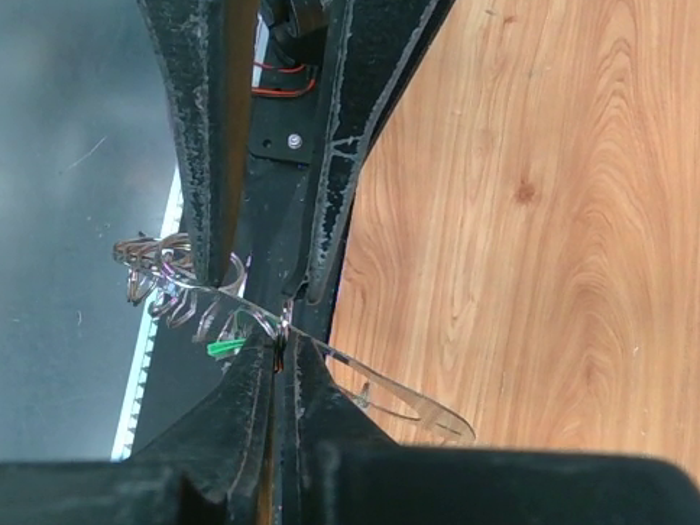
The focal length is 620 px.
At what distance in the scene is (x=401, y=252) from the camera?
43.8 centimetres

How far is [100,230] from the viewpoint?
0.43 meters

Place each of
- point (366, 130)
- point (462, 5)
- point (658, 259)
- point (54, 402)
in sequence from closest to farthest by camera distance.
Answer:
1. point (366, 130)
2. point (54, 402)
3. point (658, 259)
4. point (462, 5)

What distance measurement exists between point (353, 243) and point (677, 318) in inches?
8.57

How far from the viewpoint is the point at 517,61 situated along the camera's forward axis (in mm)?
465

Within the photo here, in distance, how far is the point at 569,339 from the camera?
1.406ft

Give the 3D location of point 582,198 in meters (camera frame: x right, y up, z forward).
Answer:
(0.157, 0.043, 0.446)

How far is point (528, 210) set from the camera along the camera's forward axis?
1.459 feet

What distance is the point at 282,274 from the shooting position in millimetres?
430

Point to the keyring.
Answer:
(365, 392)

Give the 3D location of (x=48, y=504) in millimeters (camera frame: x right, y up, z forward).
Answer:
(-16, -13, 31)

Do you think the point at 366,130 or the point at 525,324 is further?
the point at 525,324

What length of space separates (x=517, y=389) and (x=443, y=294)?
0.08 m

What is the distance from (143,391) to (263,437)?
0.36 meters

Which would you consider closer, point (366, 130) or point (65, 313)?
point (366, 130)

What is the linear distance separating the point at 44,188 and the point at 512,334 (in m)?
0.35

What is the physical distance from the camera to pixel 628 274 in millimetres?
437

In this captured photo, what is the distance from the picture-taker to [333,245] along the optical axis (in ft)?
0.36
